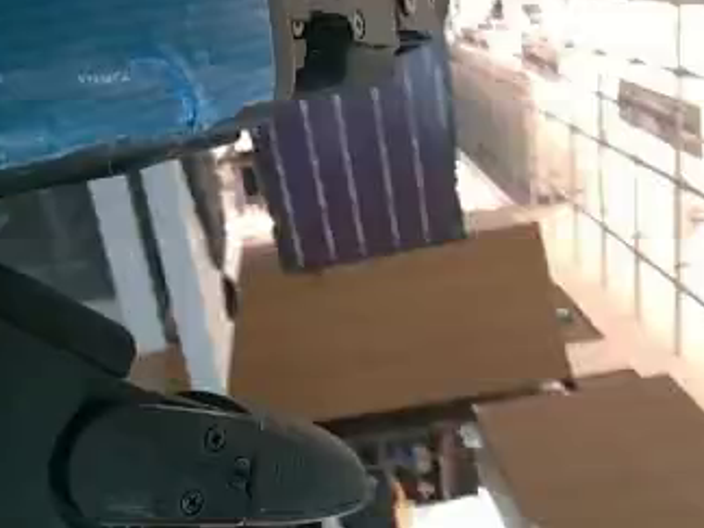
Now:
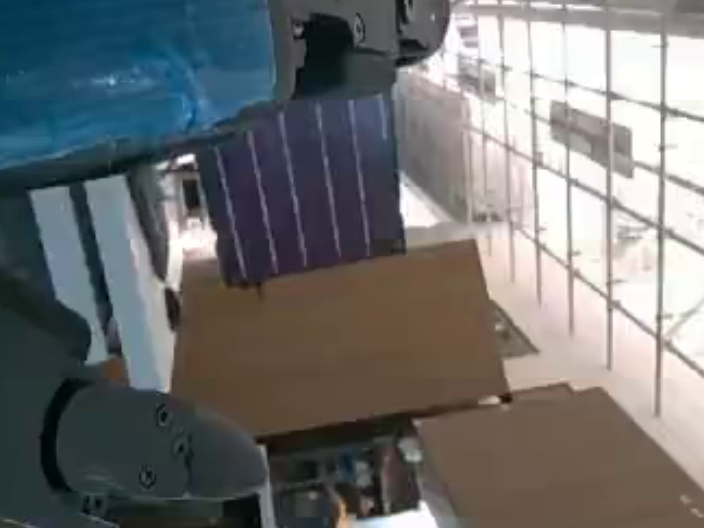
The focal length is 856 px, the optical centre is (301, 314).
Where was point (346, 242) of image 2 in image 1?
[404, 229]
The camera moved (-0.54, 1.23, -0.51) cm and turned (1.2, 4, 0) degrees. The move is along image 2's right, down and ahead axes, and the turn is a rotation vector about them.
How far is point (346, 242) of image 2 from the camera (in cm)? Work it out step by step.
Match in image 1: (404, 229)
Lens distortion: small
Without the rotation = (404, 229) rotated by (-1.2, -4, 0) degrees = (344, 248)
Disparity in y = 248 - 242 = 6 px, too small to triangulate
Depth by eye ~ 159.9 cm
